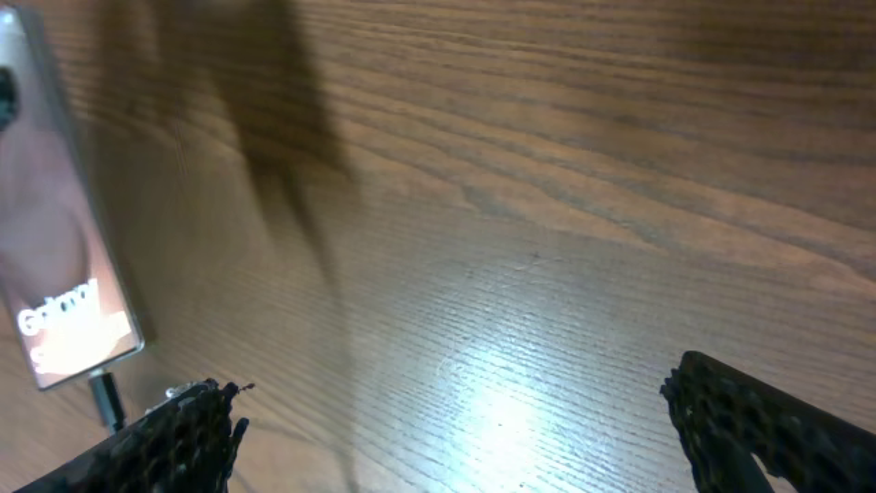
1. how much further forward from the jaw tips to the phone
Report lengths in mm. No need to be exact.
92
2. Operator check: the phone left or right of TCP?
left
